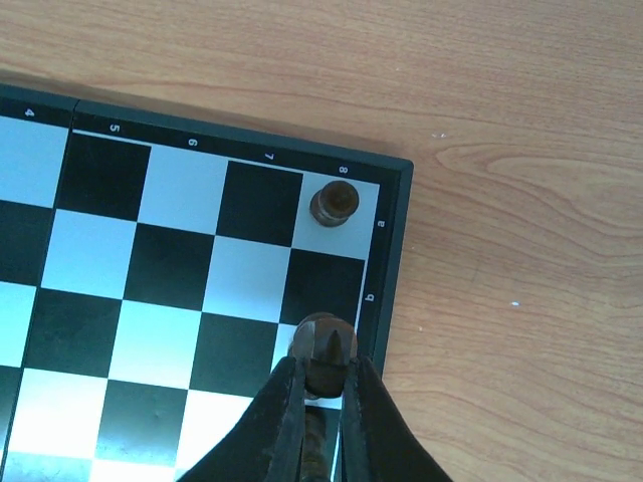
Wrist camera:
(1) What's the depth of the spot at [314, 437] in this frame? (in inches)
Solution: 6.0
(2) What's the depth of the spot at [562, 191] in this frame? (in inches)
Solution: 7.7
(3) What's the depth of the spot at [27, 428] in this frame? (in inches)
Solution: 6.0
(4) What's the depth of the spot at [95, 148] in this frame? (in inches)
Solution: 6.2
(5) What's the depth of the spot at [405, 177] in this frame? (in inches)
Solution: 6.7
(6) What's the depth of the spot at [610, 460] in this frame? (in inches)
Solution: 7.6
